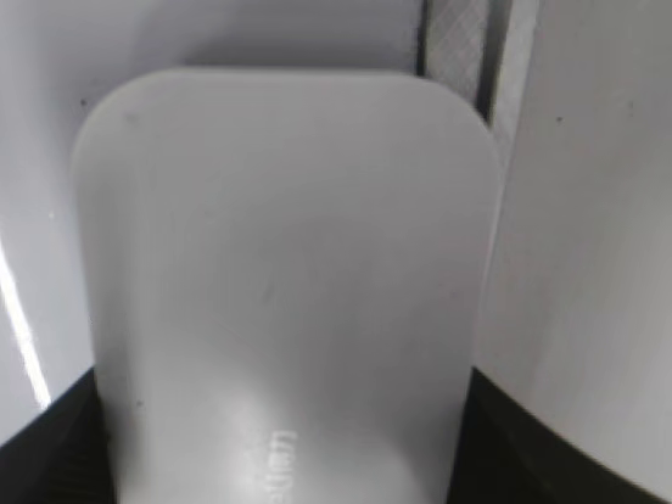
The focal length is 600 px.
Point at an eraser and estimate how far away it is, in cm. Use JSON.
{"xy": [283, 268], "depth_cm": 9.0}
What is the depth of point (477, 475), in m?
0.09
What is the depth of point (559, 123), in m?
0.13
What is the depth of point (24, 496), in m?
0.07
